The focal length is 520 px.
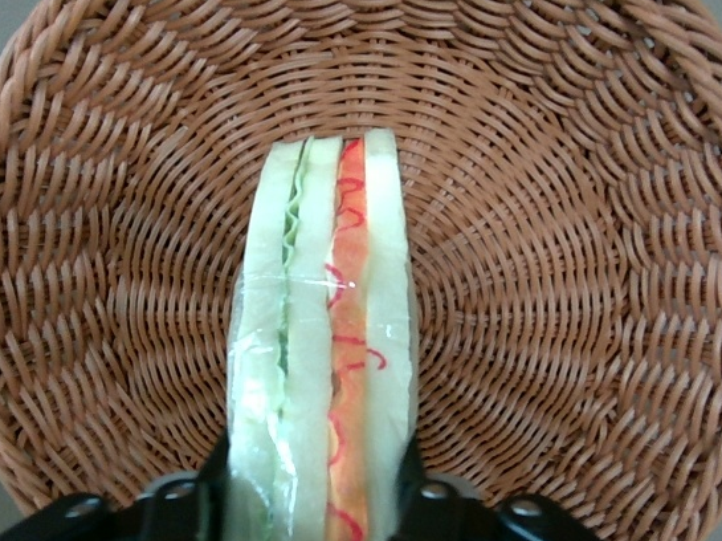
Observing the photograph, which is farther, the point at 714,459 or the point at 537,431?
the point at 537,431

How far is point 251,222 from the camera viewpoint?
0.539ft

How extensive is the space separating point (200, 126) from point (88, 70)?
0.04 meters

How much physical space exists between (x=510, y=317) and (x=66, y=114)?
18.5 centimetres

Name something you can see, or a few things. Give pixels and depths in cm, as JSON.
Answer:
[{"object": "woven basket", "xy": [570, 223], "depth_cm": 20.8}, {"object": "sandwich", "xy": [325, 341], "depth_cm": 14.3}]

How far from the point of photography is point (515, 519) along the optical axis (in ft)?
0.34

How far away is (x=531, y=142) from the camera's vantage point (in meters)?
0.20

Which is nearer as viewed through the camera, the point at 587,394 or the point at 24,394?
the point at 24,394

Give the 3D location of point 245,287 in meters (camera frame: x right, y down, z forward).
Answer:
(-0.034, 0.005, 0.152)

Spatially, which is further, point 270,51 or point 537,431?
point 537,431

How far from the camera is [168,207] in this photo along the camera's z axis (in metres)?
0.21

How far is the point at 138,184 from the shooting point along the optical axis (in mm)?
211

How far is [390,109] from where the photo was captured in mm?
204

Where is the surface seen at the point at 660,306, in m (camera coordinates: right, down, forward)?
(0.118, 0.014, 0.200)

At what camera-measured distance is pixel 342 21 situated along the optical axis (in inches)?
7.62

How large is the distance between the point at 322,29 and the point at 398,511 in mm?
167

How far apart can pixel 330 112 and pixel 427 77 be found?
40mm

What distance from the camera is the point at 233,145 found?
20.7cm
